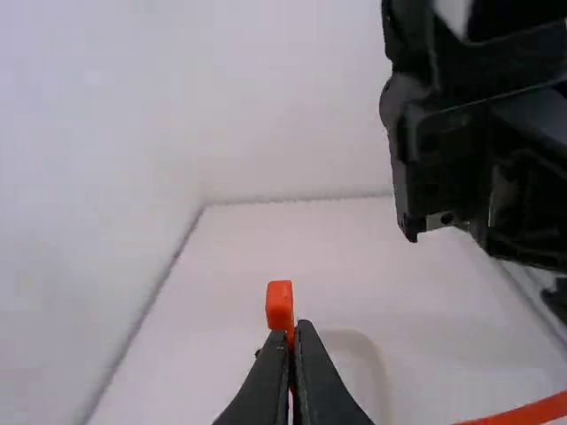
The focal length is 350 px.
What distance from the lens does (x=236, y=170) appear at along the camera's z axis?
38.43 inches

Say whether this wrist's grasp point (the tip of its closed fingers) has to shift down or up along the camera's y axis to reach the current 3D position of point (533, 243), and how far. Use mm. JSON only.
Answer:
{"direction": "up", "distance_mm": 24}

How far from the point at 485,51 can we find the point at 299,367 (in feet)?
0.406

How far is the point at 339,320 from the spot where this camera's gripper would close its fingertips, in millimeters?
520

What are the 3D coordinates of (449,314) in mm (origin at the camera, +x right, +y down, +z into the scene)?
(268, 167, 582)

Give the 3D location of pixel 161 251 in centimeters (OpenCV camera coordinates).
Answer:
(-28.0, 7.6, 74.5)

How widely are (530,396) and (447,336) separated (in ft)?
0.402

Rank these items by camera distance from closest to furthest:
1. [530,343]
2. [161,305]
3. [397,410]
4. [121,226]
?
[397,410] → [530,343] → [121,226] → [161,305]

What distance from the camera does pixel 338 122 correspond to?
0.894 meters

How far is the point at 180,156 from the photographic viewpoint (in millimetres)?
880

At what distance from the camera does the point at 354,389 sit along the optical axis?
47.2cm

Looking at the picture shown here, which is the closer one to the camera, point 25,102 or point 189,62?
point 25,102

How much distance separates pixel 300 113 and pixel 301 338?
860mm

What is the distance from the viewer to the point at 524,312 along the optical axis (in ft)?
1.875

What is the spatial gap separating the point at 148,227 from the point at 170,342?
0.785ft

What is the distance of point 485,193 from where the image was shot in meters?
0.135

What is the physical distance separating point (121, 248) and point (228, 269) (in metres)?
0.221

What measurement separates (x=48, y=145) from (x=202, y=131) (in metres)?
0.502

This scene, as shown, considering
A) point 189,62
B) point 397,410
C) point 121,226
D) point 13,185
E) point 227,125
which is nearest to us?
point 13,185

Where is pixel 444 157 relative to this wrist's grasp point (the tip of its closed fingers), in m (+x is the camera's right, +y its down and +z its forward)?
(0.058, -0.057, 0.036)

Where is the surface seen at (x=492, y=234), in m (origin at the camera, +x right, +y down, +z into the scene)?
(0.080, 0.007, 0.136)

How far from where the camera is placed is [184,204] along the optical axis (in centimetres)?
88.5

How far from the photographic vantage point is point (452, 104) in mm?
125

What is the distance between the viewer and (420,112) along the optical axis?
127mm

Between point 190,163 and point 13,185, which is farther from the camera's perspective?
point 190,163

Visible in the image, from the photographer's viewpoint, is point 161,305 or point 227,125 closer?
point 161,305

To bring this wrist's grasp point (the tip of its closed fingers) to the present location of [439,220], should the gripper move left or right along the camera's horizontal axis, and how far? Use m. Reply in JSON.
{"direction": "right", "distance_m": 0.067}
